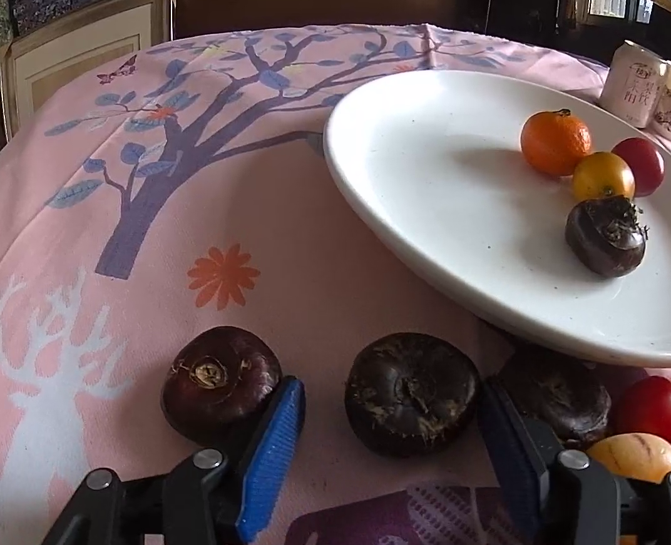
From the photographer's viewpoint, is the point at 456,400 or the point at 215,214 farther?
the point at 215,214

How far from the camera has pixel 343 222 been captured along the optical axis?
0.18 m

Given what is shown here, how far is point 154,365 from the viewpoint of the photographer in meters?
0.13

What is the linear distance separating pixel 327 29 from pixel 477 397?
0.48 metres

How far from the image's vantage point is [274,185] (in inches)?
7.98

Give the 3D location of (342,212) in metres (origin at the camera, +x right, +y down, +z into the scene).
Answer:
(0.003, -0.029, 0.186)

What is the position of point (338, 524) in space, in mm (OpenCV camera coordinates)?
(-2, 75, 98)

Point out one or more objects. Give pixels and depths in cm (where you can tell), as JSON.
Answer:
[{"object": "white oval plate", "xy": [457, 204], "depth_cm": 18.3}, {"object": "dark brown round water chestnut", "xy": [413, 401]}]

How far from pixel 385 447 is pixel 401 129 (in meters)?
0.19

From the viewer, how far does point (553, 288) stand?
0.14 metres

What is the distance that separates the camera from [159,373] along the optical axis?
0.13 metres

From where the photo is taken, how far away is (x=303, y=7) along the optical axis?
0.87 metres

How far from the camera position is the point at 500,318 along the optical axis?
0.346 ft

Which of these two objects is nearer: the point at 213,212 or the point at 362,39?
the point at 213,212

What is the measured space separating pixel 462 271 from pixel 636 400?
86 mm

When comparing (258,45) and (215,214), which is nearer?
(215,214)

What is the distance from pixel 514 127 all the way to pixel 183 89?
0.948 ft

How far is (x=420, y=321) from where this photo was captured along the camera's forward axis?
145 mm
